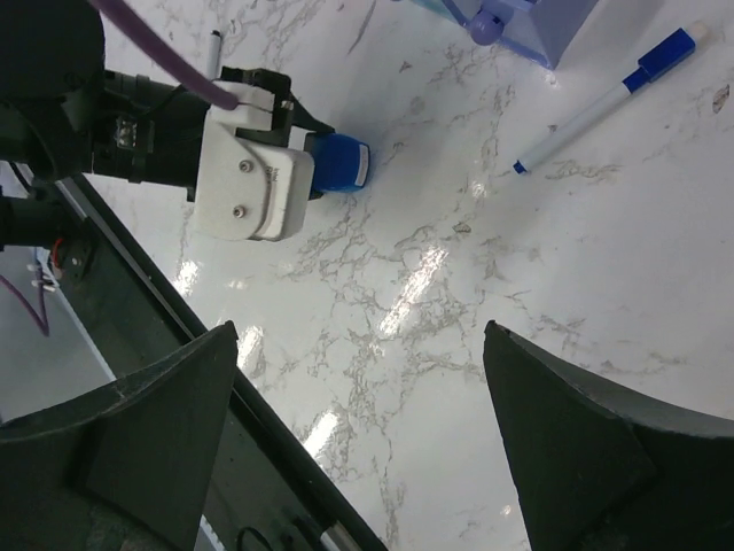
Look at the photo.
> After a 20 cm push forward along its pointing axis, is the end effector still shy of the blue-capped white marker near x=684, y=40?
no
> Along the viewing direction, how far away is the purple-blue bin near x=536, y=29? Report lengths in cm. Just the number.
22.2
